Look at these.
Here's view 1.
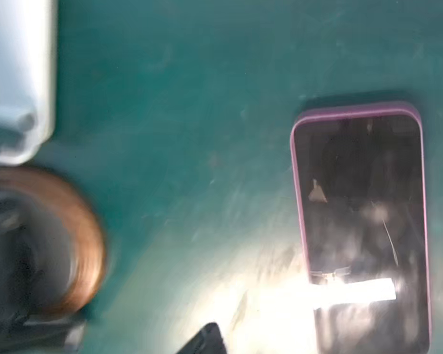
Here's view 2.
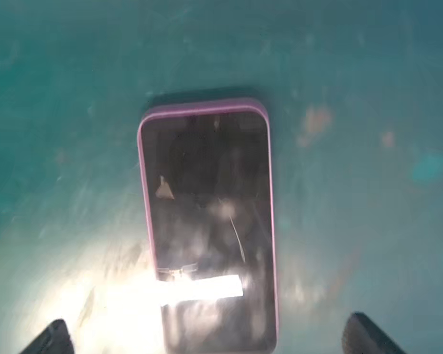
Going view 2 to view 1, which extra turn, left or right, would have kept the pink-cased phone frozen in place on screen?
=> Right
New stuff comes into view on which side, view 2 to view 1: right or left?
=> Left
